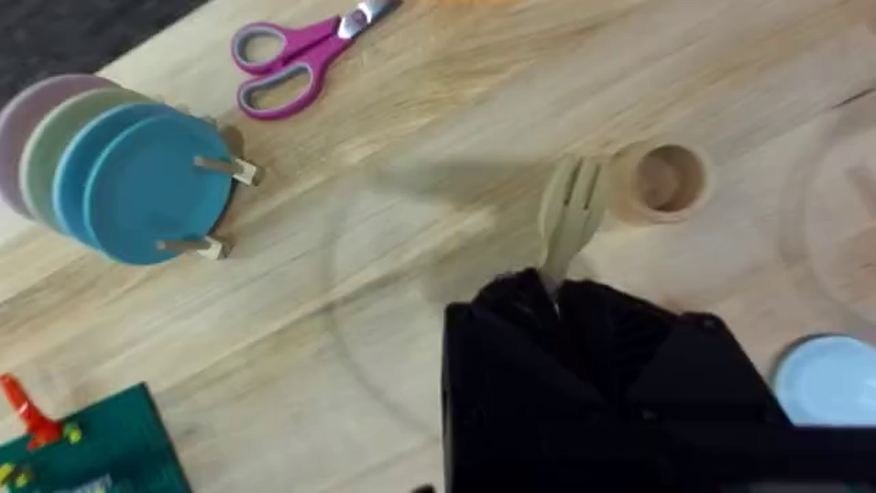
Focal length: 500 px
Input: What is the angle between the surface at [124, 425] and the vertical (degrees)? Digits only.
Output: 88
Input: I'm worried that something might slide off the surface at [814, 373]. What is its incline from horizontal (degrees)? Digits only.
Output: 1
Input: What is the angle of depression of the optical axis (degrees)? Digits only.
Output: 84
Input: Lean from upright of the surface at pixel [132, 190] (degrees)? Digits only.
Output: 11
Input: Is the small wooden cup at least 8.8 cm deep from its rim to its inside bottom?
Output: no
